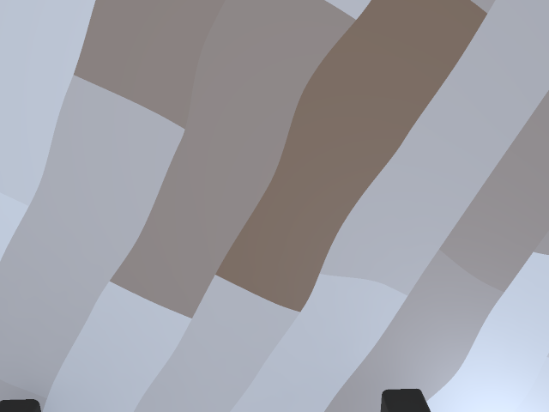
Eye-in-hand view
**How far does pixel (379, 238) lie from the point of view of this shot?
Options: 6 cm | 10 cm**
10 cm

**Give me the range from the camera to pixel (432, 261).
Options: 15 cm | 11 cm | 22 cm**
11 cm

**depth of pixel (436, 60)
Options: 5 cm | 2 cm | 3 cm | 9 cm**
9 cm

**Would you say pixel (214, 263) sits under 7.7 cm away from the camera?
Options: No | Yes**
No

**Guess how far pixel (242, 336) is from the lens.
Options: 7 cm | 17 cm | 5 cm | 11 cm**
11 cm

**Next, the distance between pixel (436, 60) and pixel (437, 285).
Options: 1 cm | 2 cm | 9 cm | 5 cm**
5 cm

